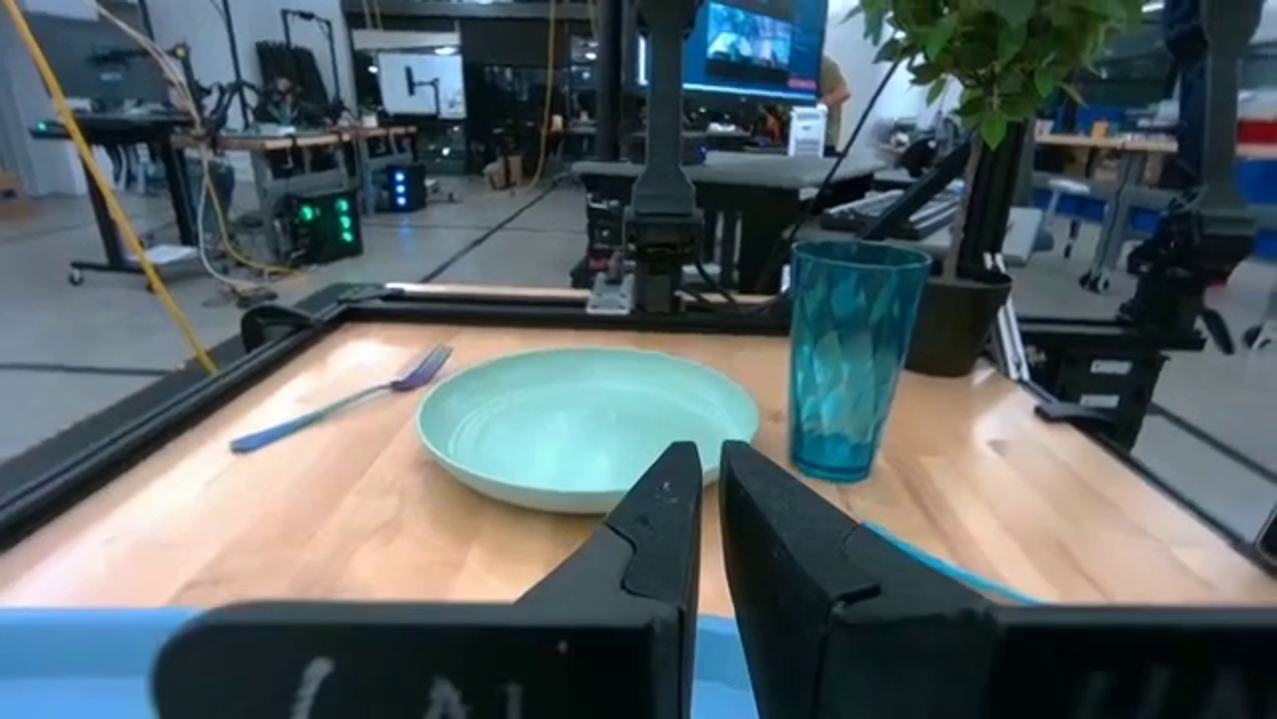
<question>I'd like to know the distance between the cup at [858, 278] and the fork at [250, 442]. In centimetres, please. No need to be exact. Say it as you would aloud.</question>
<answer>forty-four centimetres</answer>
<question>Determine the physical width of the cup at [858, 278]. In centimetres, please. No need to be exact. Say it as you would aloud.</question>
<answer>seven centimetres</answer>
<question>depth check: the cup at [858, 278] vs the fork at [250, 442], which is farther</question>
<answer>the fork</answer>
<question>Depth estimate for the plate at [547, 426], please. In centimetres, please. No need to be exact. Say it as you would aloud.</question>
<answer>fifty-one centimetres</answer>
